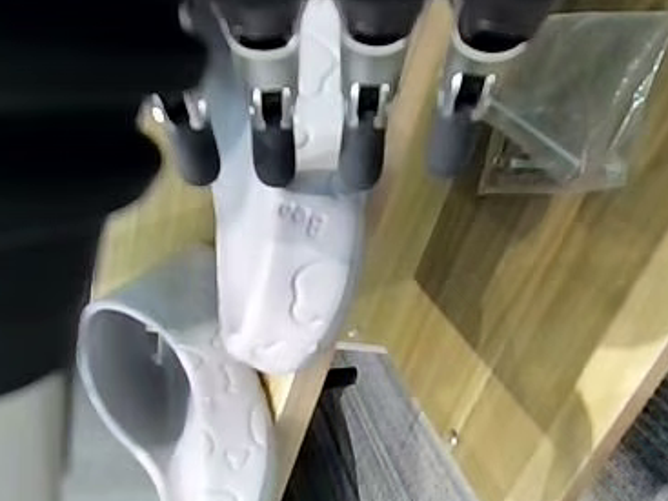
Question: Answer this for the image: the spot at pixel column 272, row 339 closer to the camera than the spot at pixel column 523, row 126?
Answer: yep

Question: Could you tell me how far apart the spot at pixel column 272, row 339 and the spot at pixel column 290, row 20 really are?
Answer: 4.2 in

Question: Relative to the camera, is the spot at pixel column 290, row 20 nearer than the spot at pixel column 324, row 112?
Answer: yep

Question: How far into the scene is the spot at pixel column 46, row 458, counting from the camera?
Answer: 2.8 in

